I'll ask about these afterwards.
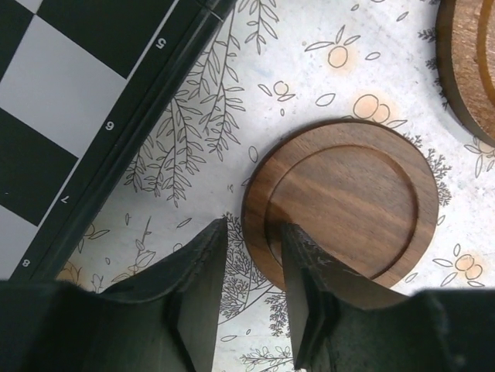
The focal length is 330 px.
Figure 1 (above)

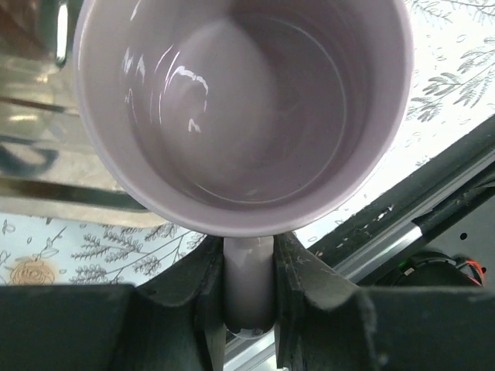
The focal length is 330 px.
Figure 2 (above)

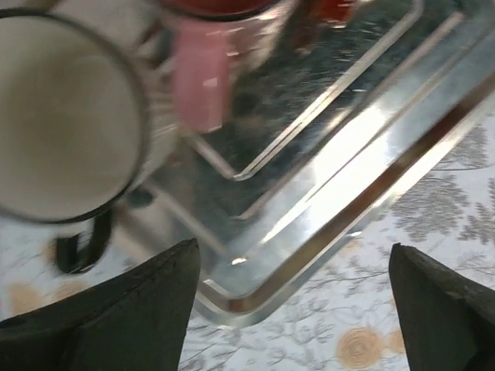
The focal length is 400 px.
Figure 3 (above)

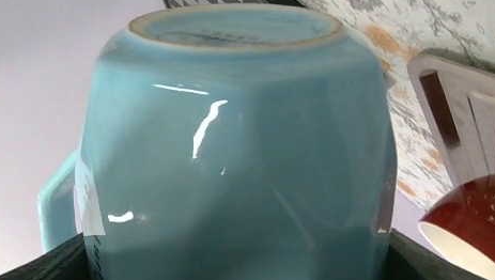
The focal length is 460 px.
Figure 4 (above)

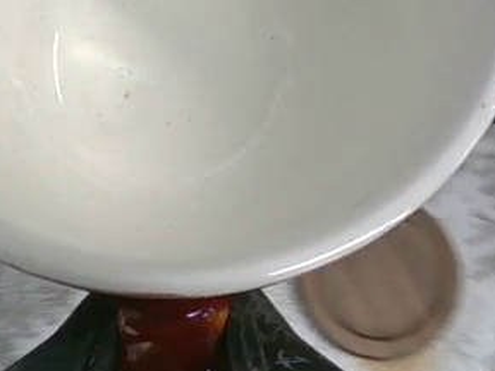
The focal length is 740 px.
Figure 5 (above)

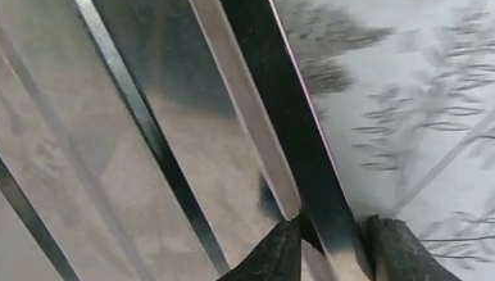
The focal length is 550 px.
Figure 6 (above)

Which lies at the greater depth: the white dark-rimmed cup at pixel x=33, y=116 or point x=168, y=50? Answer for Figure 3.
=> point x=168, y=50
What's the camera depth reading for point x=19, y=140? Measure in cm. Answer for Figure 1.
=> around 12.7 centimetres
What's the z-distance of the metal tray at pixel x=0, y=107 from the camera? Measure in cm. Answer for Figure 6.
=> around 15.0 centimetres
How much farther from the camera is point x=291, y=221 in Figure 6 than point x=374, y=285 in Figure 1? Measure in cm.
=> 5.6 centimetres
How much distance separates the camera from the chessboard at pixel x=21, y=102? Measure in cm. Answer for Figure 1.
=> around 12.3 centimetres
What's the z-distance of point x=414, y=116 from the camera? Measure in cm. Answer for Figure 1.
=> around 14.3 centimetres
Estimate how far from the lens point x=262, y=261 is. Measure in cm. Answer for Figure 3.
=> around 29.5 centimetres
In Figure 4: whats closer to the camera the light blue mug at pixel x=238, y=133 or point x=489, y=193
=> the light blue mug at pixel x=238, y=133
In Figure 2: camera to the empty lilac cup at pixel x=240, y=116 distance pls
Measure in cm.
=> around 13.5 centimetres
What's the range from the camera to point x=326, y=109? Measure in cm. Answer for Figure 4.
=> around 8.5 centimetres
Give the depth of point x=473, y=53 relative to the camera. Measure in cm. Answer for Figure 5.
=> around 12.0 centimetres
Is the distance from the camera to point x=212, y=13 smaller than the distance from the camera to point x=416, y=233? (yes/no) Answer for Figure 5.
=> yes
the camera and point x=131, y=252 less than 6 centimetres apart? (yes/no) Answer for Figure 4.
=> no
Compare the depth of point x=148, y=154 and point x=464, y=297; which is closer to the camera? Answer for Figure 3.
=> point x=464, y=297
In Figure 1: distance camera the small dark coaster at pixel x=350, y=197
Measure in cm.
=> around 14.8 centimetres
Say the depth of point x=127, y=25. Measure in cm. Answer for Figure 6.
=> around 13.6 centimetres
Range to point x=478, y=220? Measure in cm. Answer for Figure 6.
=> around 14.0 centimetres
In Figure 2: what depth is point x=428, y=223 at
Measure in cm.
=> around 25.3 centimetres
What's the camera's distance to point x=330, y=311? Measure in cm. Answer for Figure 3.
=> around 30.7 centimetres
